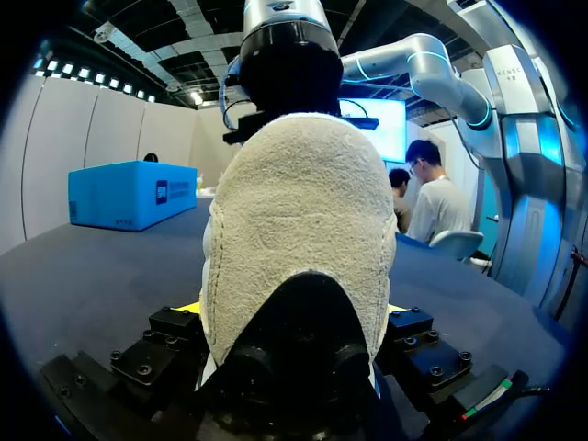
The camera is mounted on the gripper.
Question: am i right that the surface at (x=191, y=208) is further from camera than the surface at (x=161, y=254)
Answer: yes

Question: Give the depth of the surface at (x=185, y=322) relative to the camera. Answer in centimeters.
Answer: approx. 6.1 centimeters

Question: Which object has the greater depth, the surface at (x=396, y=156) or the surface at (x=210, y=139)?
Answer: the surface at (x=210, y=139)

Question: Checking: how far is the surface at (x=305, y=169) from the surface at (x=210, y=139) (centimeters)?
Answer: approx. 272.3 centimeters

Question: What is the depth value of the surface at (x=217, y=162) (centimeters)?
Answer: approx. 234.9 centimeters

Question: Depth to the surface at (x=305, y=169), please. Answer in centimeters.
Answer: approx. 5.8 centimeters

